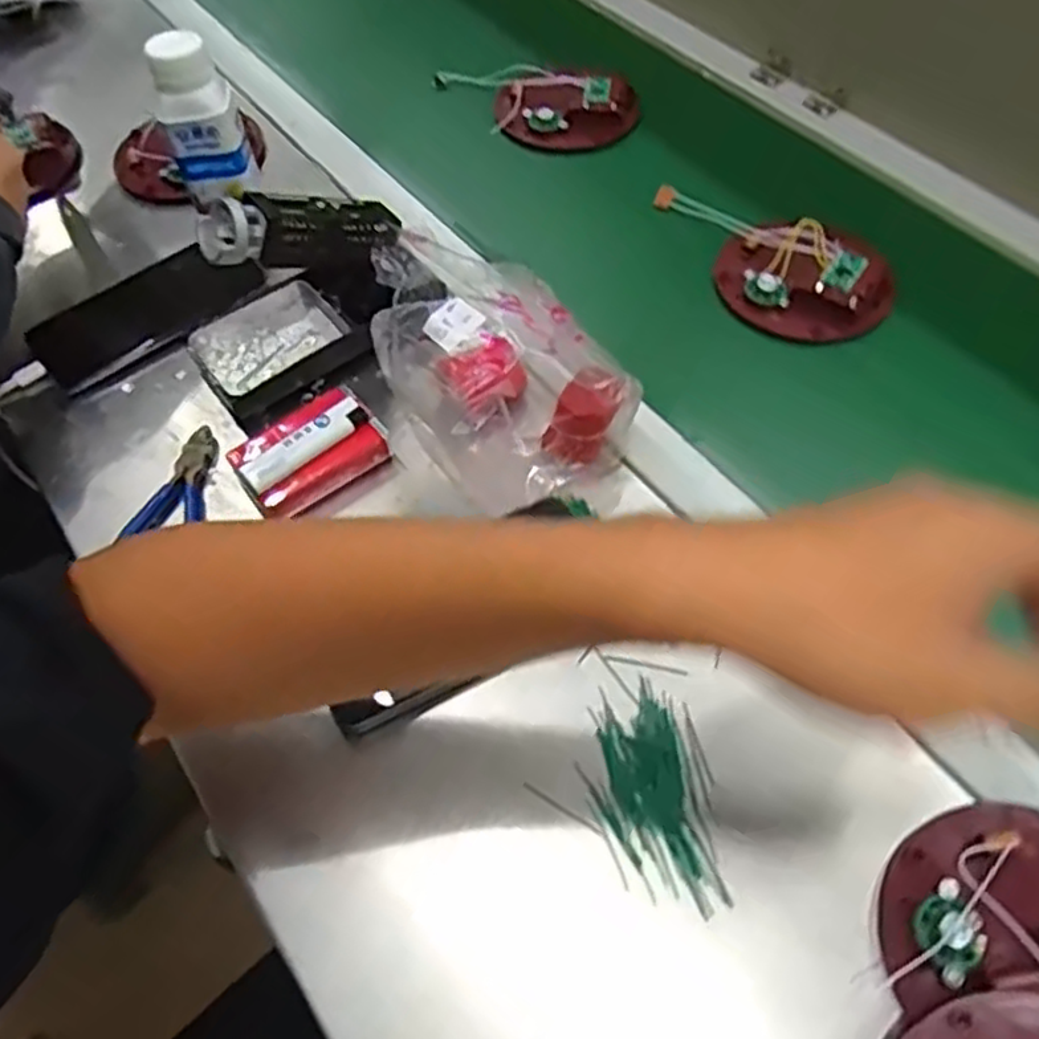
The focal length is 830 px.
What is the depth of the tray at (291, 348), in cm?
56.3
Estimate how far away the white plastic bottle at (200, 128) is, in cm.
58.3
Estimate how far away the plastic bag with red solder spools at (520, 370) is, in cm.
51.9
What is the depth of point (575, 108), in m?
0.69
